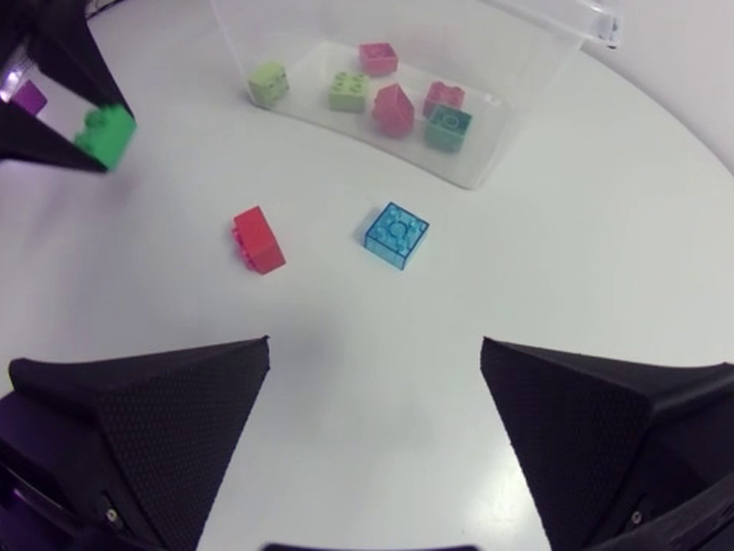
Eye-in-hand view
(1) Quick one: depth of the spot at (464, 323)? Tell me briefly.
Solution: From where the picture was taken, the spot at (464, 323) is about 221 millimeters away.
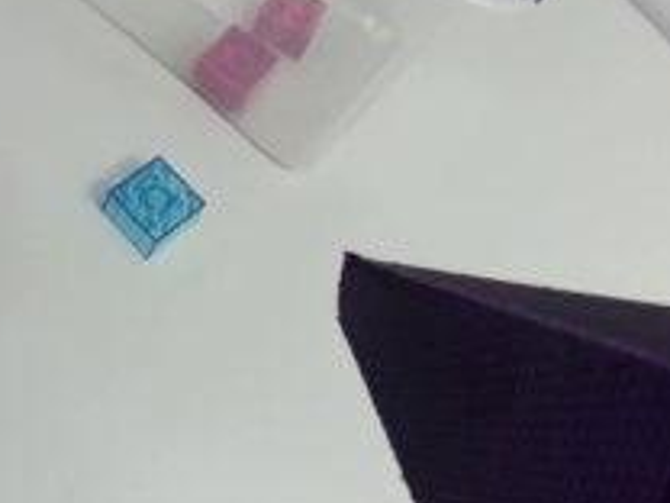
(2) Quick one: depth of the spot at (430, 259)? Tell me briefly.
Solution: From where the picture was taken, the spot at (430, 259) is about 382 millimeters away.
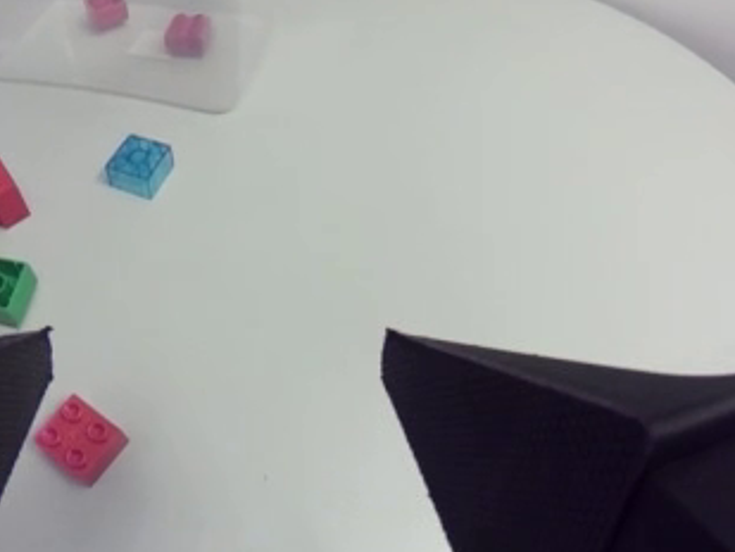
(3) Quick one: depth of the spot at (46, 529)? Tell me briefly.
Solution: From where the picture was taken, the spot at (46, 529) is about 204 millimeters away.
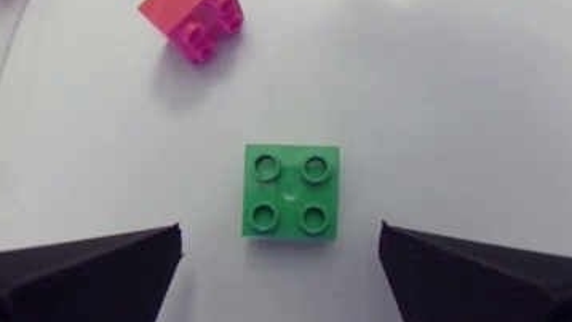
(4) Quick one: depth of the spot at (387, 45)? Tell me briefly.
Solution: From where the picture was taken, the spot at (387, 45) is about 141 millimeters away.
